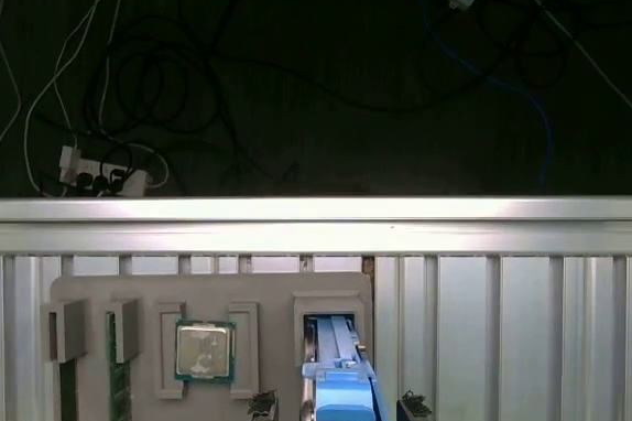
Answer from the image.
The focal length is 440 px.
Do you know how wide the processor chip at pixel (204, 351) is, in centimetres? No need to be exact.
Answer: 4cm or so.
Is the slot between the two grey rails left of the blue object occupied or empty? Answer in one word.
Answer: occupied
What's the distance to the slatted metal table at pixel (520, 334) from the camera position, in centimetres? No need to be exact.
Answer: The camera is 28cm from the slatted metal table at pixel (520, 334).
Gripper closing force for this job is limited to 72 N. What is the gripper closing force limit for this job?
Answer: 72 N
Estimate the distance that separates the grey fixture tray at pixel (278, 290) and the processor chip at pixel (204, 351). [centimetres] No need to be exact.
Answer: Roughly 6cm.
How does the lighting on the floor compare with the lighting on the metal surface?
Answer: floor much darker
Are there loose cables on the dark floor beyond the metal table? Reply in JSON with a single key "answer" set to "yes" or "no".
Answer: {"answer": "yes"}
